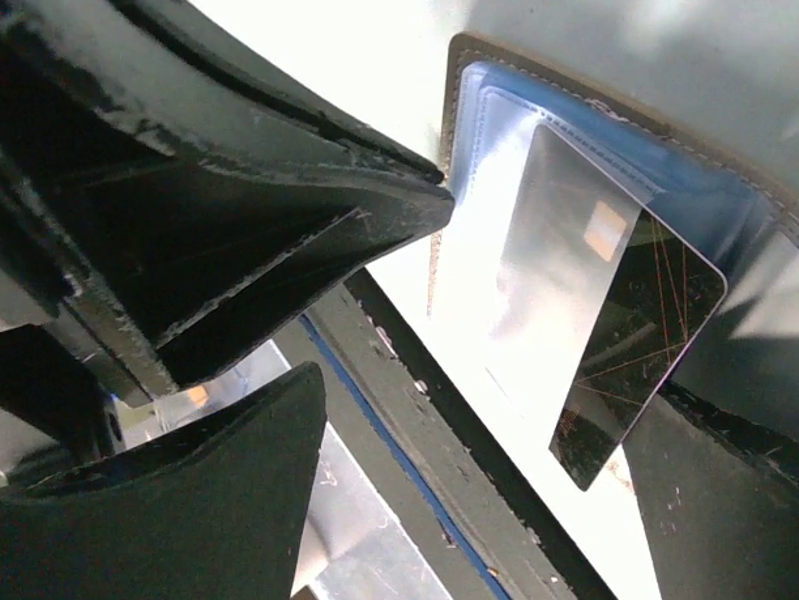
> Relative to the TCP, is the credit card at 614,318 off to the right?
yes
